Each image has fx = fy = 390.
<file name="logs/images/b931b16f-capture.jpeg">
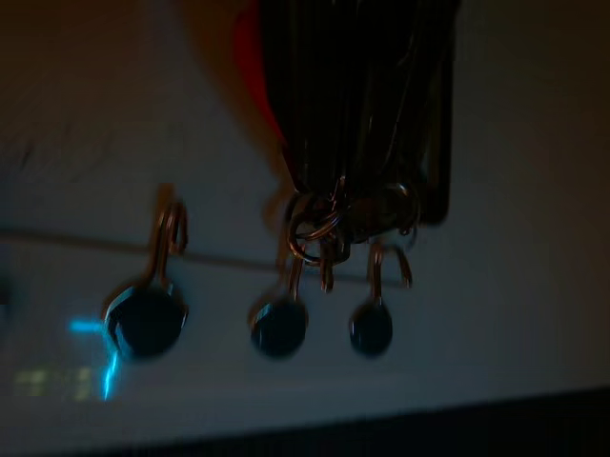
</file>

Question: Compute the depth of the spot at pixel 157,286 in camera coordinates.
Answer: About 10.1 cm.

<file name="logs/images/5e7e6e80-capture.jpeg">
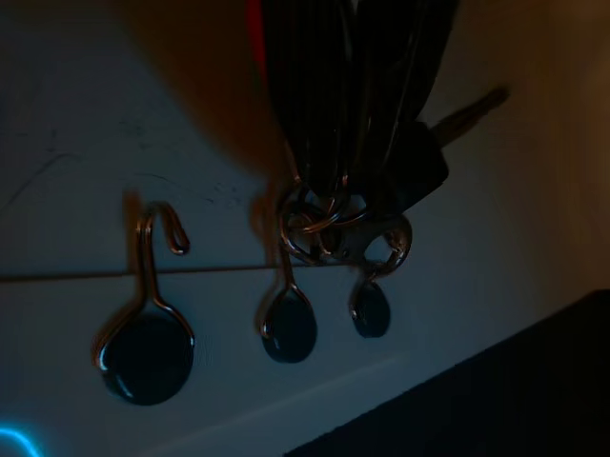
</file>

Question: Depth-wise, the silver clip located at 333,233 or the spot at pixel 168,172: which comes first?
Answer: The spot at pixel 168,172.

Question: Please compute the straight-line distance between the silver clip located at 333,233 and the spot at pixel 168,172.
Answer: About 5.1 cm.

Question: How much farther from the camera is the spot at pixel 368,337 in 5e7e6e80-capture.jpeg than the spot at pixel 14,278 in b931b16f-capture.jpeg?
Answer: 3.3 cm.

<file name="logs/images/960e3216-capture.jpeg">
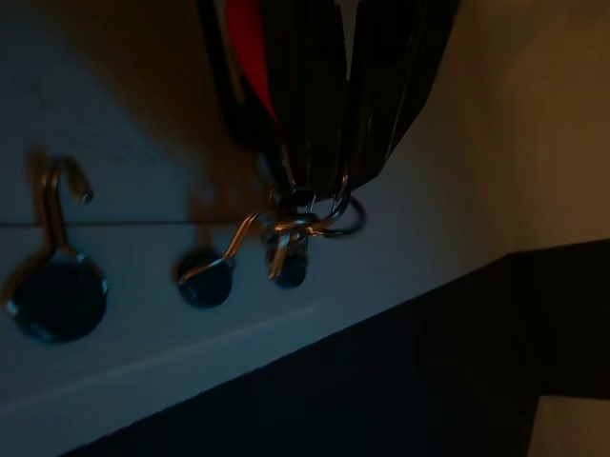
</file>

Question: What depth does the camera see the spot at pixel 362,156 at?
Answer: About 8.3 cm.

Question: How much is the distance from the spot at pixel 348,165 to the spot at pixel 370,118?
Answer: About 1.1 cm.

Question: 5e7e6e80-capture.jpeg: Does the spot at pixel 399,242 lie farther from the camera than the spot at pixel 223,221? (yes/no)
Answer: Yes.

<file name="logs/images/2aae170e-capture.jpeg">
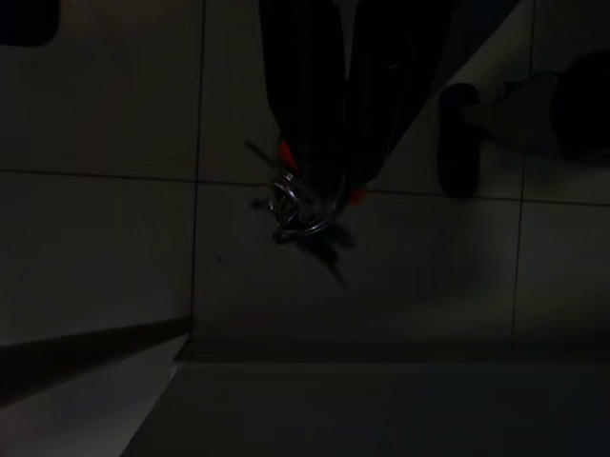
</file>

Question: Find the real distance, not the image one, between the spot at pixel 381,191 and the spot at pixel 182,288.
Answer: About 36.6 cm.

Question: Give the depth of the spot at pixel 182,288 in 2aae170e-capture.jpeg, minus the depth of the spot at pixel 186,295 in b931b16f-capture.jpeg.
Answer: 52.3 cm.

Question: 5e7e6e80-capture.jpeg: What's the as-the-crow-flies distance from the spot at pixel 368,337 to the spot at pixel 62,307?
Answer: About 8.5 cm.

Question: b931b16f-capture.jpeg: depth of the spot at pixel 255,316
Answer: About 11.1 cm.

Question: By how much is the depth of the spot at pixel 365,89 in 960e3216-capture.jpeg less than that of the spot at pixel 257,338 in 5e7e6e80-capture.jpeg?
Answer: 2.3 cm.

